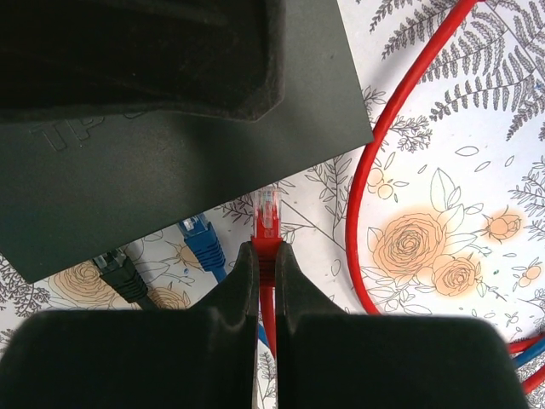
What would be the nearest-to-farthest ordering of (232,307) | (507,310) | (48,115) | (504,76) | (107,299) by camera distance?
(48,115) → (232,307) → (504,76) → (107,299) → (507,310)

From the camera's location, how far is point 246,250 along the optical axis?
13.2cm

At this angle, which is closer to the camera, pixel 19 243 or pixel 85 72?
pixel 85 72

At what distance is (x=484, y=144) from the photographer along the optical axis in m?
0.169

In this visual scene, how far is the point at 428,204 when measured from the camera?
0.179 meters

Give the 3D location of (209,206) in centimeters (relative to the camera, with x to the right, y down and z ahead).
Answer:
(-2.6, -0.1, 13.7)

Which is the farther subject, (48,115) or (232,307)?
(232,307)

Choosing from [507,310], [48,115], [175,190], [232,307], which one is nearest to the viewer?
[48,115]

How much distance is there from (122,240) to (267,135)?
7.4cm

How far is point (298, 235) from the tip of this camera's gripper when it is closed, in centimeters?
3.1

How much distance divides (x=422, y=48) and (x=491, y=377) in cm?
15.3

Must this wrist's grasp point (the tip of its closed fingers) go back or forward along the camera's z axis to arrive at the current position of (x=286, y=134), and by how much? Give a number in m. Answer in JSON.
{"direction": "back", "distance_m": 0.019}

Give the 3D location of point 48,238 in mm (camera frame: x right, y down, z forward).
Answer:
(-91, 12, 134)

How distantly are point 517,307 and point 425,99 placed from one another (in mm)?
157

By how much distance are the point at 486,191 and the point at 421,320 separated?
17.8cm

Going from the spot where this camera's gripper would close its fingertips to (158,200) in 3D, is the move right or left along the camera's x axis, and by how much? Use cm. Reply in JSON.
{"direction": "left", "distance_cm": 4.4}

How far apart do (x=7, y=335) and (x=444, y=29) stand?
0.258 m

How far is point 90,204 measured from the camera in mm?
131

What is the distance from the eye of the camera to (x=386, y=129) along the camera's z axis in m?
0.143

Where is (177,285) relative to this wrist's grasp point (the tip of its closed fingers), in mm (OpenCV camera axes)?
(-50, 22, 30)

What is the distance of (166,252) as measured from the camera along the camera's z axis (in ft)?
0.562

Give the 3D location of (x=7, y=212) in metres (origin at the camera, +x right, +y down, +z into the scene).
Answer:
(-0.103, 0.002, 0.129)

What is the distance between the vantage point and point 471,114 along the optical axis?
16.2 cm

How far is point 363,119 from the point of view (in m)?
0.131

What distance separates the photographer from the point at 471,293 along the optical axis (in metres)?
0.207

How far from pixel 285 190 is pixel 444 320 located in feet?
0.439

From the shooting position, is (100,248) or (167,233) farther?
(167,233)
